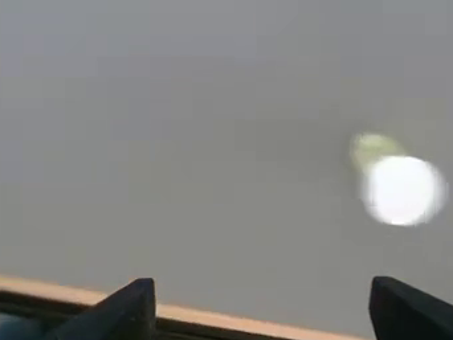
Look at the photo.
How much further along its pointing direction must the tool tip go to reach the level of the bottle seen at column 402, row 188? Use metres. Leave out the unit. 0.060
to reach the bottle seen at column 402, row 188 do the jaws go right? yep
